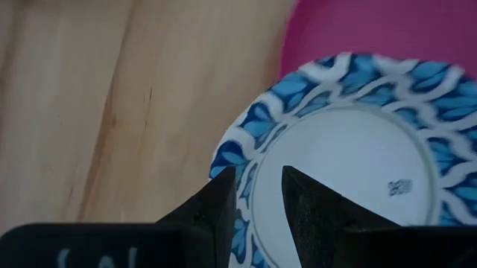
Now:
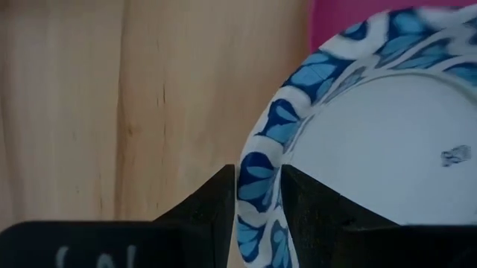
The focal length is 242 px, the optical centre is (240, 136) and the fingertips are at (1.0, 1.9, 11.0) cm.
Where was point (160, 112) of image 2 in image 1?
[144, 110]
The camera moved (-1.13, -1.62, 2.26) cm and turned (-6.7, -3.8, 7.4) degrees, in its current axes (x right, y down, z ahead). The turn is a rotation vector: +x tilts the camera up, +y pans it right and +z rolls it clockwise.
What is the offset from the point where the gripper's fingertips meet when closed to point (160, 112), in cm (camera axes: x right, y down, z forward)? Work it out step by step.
Same point in image 1: (144, 110)
Lens distortion: small
Corrected for the turn = (144, 110) rotated by (6.7, 3.8, -7.4) degrees = (156, 94)
Parallax in y = 94 - 112 = -18 px
Pixels from centre = 94 - 136 = -42 px
Depth = (focal length × move down - pixels from centre × move ahead) / parallax = (242 × (-1.62) - (-42) × 2.26) / (-18) = (-392.04 - (-94.92)) / (-18) = -297.12 / (-18) = 16.5 cm
Right of the camera = (x - centre x) × depth / focal length = (160 - 240) × 16.5 / 242 = -5.5 cm
Down from the camera = (y - centre y) × depth / focal length = (112 - 136) × 16.5 / 242 = -1.6 cm
From the fingertips = (right, down, depth) - fingertips = (-5.5, -1.6, 16.5) - (1.0, 1.9, 11.0) = (-6.5, -3.5, 5.5) cm
Between the fingers? no
